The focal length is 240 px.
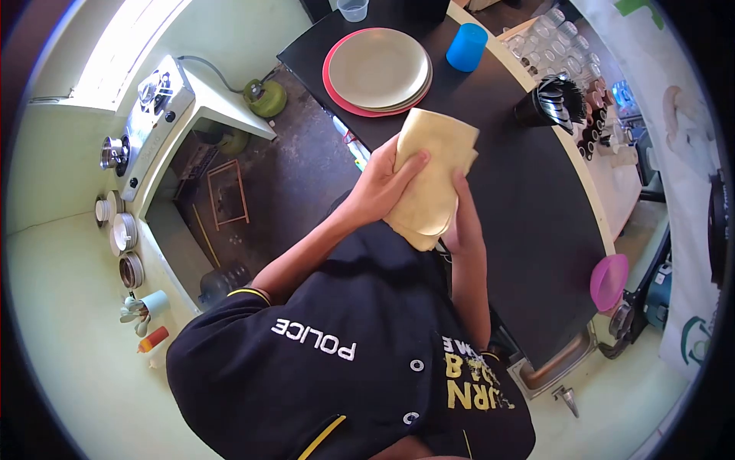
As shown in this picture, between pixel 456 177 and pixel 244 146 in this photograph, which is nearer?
pixel 456 177

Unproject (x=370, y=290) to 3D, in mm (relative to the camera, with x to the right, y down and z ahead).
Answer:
(2, 78, 293)

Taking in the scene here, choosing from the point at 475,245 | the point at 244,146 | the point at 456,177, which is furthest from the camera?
the point at 244,146

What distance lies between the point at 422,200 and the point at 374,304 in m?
0.140

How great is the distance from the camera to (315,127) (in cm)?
144.9

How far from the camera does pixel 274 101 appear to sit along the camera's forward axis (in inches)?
49.61

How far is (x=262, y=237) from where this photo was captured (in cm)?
170.4

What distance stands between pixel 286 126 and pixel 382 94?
4.299ft

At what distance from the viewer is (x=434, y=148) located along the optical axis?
26.1 cm

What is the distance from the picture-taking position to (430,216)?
0.288 metres

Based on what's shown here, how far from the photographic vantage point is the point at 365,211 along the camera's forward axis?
30.0cm

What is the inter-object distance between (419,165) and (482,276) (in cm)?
21.4

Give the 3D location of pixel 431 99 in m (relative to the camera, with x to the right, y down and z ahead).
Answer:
(0.137, -0.280, 0.443)

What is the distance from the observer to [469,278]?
35.2cm

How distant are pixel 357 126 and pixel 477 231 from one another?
0.304 metres

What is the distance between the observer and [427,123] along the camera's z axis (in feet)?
0.802

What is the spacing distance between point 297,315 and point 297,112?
60.90 inches

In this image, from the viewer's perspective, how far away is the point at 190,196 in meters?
1.650

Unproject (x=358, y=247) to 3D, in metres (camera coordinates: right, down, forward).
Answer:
(-0.017, 0.033, 0.422)

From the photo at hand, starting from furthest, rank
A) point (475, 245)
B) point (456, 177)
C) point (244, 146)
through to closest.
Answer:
point (244, 146) → point (475, 245) → point (456, 177)

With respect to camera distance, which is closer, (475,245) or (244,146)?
(475,245)

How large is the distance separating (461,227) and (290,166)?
1444 millimetres
